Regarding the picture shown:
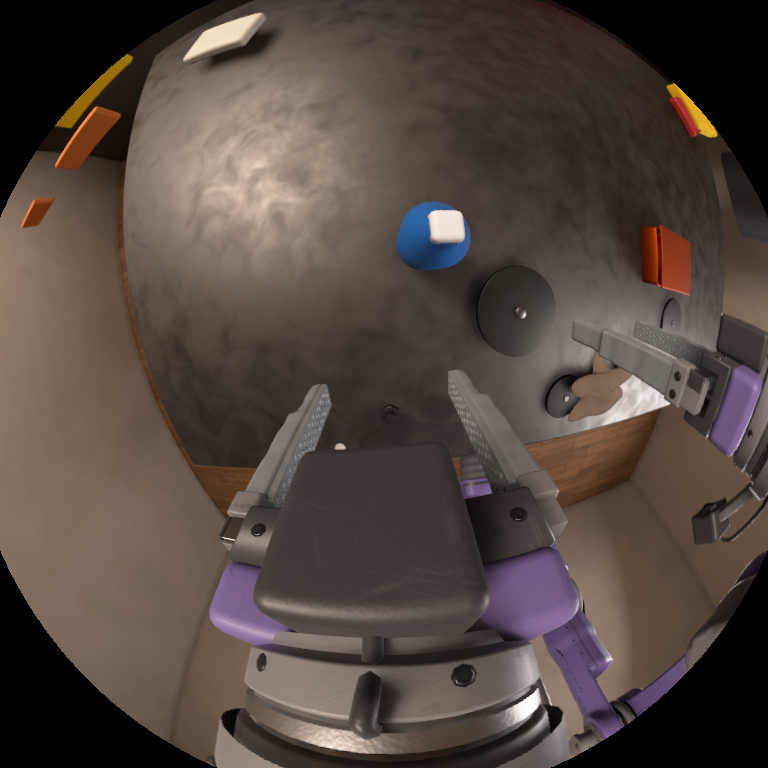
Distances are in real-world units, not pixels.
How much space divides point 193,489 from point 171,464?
302mm

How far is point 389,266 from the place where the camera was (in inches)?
12.39

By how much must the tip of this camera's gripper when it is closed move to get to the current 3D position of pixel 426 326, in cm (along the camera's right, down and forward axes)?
(5.8, -8.5, 18.1)

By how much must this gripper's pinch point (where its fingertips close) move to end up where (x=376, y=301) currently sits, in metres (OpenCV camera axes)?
(-0.013, -0.117, 0.167)

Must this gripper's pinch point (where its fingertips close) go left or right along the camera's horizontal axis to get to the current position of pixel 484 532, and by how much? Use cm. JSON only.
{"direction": "right", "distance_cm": 2.1}

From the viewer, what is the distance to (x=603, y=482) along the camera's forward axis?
158.3cm

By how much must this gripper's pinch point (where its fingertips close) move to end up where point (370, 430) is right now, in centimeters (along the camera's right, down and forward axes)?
(-2.6, 7.6, 25.5)

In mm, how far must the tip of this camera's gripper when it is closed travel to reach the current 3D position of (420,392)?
231

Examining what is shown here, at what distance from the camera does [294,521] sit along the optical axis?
3.4 cm

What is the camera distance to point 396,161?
0.249 meters

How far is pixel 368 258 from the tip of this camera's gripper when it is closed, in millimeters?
224

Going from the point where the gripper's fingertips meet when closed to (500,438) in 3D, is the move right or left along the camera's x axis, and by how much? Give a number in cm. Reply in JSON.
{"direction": "right", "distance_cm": 4.4}

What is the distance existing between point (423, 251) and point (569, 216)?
0.998 ft

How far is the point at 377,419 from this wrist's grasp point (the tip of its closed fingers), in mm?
252

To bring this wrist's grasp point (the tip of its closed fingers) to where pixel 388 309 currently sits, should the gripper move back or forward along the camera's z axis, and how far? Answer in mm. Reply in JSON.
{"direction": "forward", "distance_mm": 171}

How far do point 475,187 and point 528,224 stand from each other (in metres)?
0.096

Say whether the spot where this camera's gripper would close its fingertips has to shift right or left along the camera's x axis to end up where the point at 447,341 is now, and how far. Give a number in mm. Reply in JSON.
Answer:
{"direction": "right", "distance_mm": 90}

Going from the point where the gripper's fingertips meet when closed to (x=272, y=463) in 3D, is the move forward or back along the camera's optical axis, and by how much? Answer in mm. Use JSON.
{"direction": "back", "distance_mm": 74}

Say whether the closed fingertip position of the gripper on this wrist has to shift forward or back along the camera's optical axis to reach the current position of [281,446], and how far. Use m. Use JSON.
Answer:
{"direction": "back", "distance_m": 0.064}

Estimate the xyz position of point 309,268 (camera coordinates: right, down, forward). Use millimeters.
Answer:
(-103, -160, 315)
